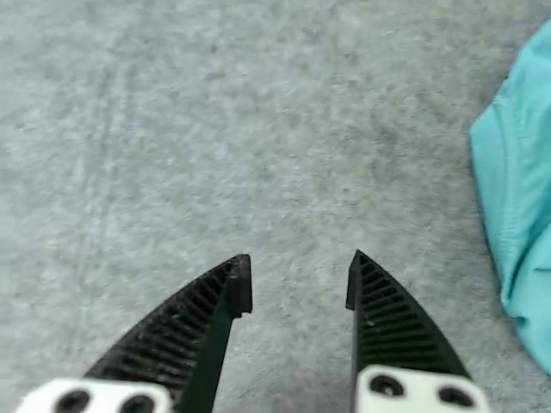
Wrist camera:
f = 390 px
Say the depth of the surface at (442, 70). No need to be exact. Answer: 22 cm
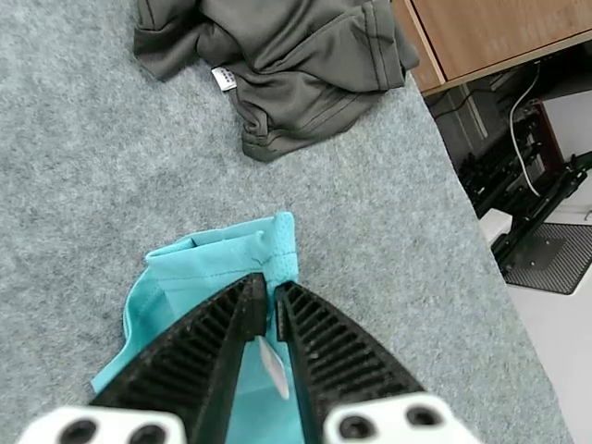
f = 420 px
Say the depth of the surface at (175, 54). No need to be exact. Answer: 26 cm
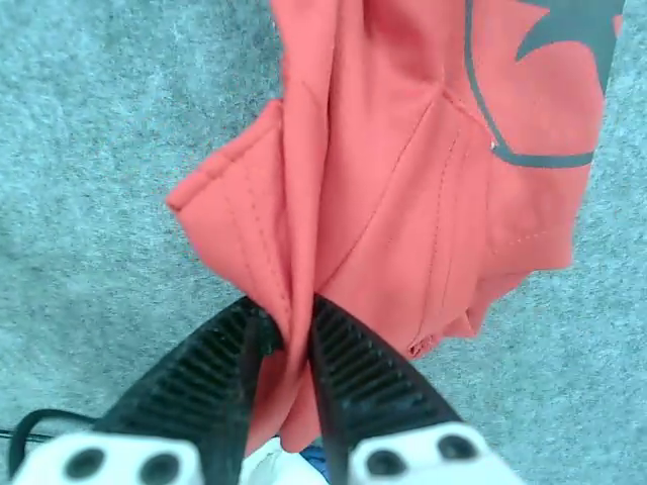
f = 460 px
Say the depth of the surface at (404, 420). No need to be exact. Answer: 8 cm
